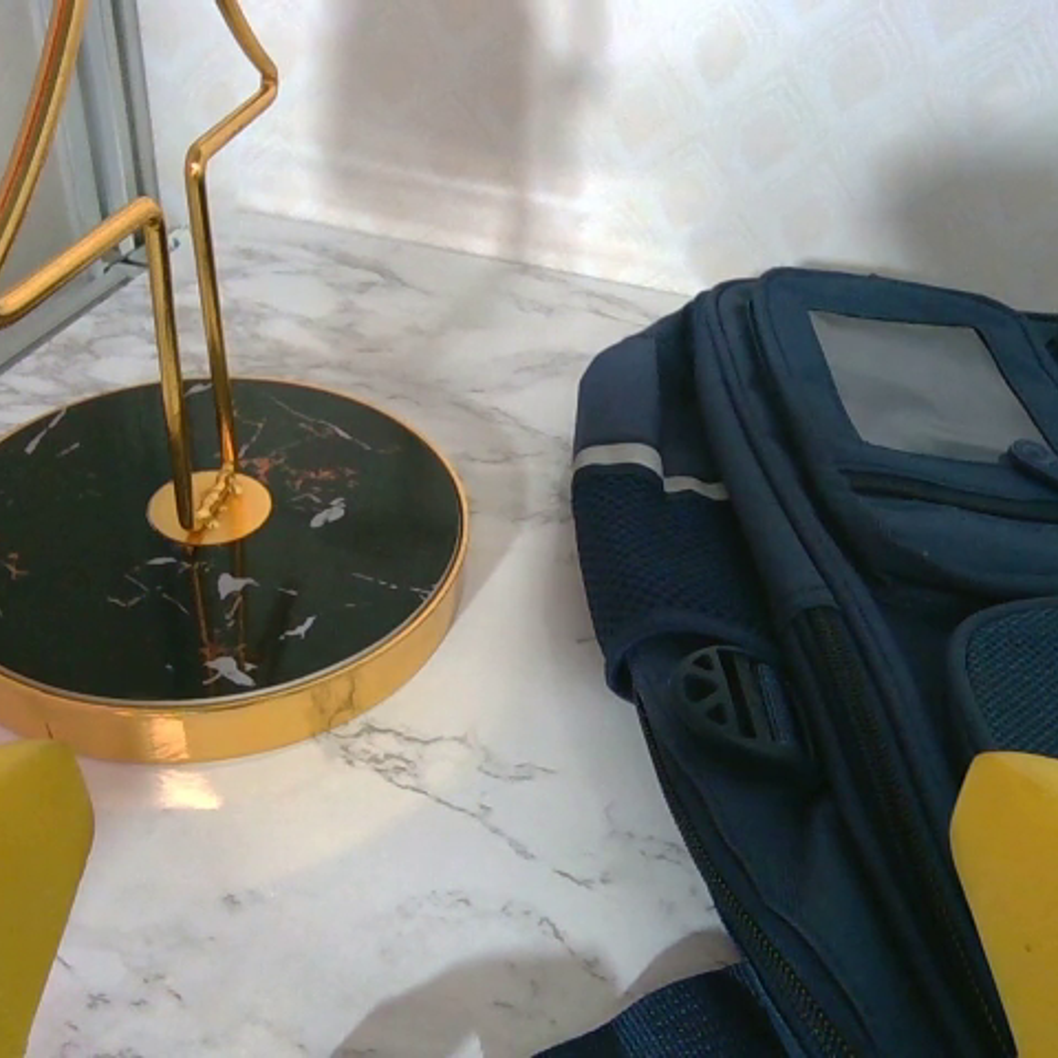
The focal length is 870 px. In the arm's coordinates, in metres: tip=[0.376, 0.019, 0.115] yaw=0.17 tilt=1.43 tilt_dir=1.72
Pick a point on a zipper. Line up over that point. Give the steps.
Zipper: at (748, 935)
Spot straight below the gripper: below the image
Offset right in the image ≈ 0.053 m
Offset up in the image ≈ 0.026 m
Image right, in the arm's axes = (cos(yaw), sin(yaw)) = (cos(0.17), sin(0.17)) = (0.986, 0.169)
Image up, in the arm's axes = (-sin(yaw), cos(yaw)) = (-0.169, 0.986)
Move = offset right · image right + offset up · image up = 0.053 · (0.986, 0.169) + 0.026 · (-0.169, 0.986) = (0.048, 0.035) m
New position = tip + move = (0.376, 0.019) + (0.048, 0.035) = (0.424, 0.054) m
Distance to move = √(0.048² + 0.035²) = 0.059 m
Lined up before moving (within 0.02 m)? 0.059 ≥ 0.02, so no
